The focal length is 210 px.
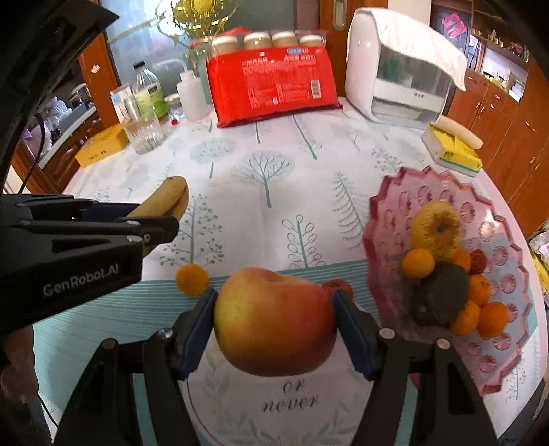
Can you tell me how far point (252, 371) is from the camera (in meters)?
0.081

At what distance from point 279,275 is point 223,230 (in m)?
0.155

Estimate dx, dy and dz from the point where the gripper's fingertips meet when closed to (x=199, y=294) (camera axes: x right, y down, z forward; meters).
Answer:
(-0.077, 0.022, 0.067)

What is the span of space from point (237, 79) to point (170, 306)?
40.1 centimetres

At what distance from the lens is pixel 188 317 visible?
0.085 metres

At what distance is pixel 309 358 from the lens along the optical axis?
8.3 centimetres

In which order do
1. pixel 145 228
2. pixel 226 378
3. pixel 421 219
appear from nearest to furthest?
1. pixel 145 228
2. pixel 226 378
3. pixel 421 219

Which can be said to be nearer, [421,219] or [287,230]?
[421,219]

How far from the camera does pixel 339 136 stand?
0.364 m

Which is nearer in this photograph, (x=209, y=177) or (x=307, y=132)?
(x=209, y=177)

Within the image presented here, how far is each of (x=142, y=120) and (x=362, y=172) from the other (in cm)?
43.9

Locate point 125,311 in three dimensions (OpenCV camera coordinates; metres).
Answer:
(-0.179, 0.091, 0.192)

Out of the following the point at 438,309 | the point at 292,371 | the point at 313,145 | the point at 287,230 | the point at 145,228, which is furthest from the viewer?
the point at 313,145

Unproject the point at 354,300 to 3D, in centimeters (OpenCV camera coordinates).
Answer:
(8.1, 6.7, 19.8)

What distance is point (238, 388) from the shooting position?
154mm

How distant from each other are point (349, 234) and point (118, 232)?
0.230 meters

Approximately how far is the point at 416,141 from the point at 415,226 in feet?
1.070

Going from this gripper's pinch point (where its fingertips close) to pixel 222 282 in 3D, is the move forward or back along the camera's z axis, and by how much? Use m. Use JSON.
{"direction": "forward", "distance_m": 0.085}

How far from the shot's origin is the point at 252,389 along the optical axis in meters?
0.154

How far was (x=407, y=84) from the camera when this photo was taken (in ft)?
1.001

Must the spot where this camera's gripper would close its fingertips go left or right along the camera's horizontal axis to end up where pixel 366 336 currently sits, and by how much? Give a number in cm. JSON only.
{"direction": "right", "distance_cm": 3.5}

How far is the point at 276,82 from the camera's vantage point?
1.120ft

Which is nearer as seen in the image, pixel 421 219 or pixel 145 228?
pixel 145 228

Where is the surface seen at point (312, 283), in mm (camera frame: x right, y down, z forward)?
(19, 24, 104)

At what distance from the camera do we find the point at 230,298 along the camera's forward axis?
94 mm

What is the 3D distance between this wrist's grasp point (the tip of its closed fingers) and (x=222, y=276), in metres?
0.107

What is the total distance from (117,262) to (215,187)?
250mm
